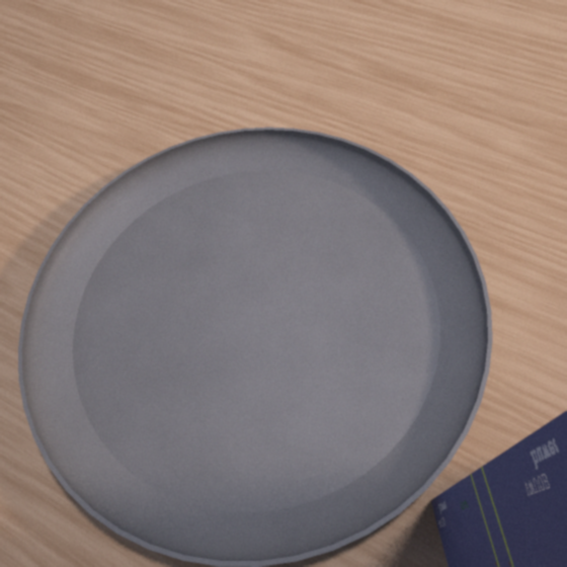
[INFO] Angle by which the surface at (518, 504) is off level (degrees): 90
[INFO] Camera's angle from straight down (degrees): 28
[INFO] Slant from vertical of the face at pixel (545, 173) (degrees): 90
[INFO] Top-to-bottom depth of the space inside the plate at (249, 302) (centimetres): 1.3
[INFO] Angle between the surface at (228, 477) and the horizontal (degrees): 0
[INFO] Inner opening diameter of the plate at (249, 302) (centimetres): 22.0
